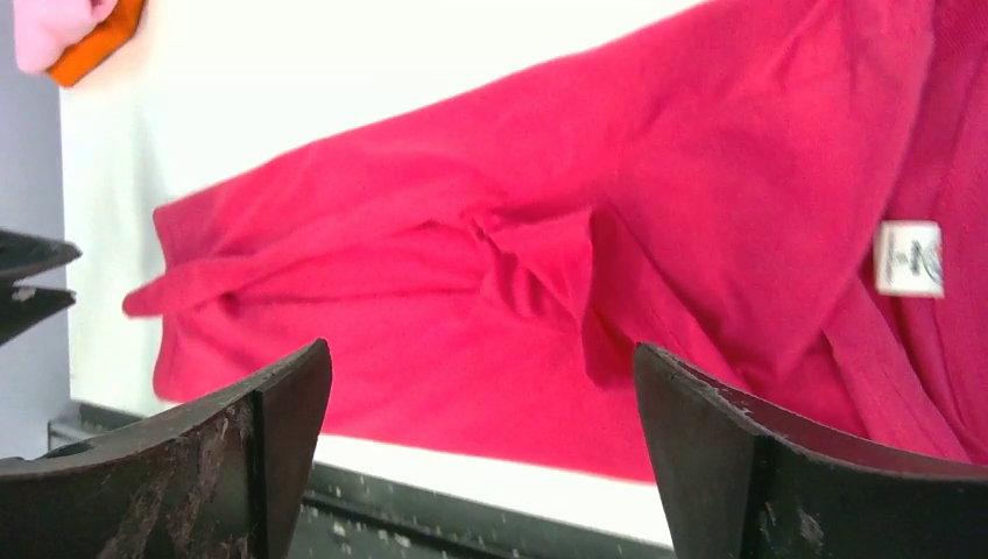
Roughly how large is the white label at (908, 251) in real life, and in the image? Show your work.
Real span ≈ 2.9 cm
Endpoints: (908, 221), (908, 296)
Apparent span = 296 - 221 = 75 px
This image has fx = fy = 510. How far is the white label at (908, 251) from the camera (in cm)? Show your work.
Distance from the camera = focal length · real span / apparent span = 510 · 2.9 / 75 = 19.7 cm
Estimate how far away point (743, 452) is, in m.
0.085
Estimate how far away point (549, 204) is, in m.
0.269
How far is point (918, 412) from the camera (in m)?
0.186
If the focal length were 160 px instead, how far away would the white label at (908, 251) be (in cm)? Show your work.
Distance from the camera = focal length · real span / apparent span = 160 · 2.9 / 75 = 6.2 cm
